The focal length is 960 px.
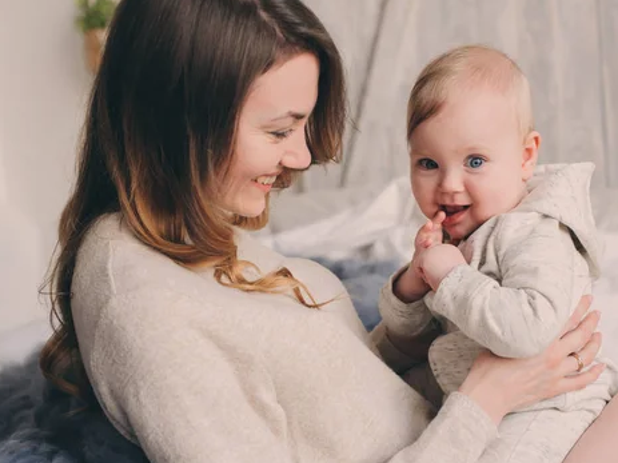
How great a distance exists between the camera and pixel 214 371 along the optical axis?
114 cm

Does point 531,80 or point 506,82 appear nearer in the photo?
point 506,82

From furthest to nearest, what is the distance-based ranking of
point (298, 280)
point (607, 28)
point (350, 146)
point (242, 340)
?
point (350, 146) → point (607, 28) → point (298, 280) → point (242, 340)

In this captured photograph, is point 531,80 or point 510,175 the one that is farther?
point 531,80

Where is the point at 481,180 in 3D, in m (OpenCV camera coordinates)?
(0.24, -0.07, 1.34)

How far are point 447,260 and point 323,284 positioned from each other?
0.96 ft

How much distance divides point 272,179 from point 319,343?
0.81ft

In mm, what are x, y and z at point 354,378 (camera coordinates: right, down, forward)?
(61, 197, 1282)

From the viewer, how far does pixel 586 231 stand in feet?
4.37

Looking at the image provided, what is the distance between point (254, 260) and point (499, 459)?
0.47m

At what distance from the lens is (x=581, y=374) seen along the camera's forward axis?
1.33 metres

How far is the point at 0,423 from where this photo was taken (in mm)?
1527

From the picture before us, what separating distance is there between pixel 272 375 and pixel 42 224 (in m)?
2.99

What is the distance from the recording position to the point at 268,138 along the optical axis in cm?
128

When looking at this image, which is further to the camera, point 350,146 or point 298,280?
point 350,146

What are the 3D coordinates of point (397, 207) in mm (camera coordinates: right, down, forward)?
(243, -66, 2639)

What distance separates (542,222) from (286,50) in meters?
0.41

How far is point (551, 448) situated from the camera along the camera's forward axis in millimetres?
1256

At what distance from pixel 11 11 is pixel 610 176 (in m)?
2.39

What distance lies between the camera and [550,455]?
125cm

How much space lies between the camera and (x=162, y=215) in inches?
50.8

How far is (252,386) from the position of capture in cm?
119

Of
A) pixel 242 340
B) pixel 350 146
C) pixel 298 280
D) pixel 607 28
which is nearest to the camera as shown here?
pixel 242 340
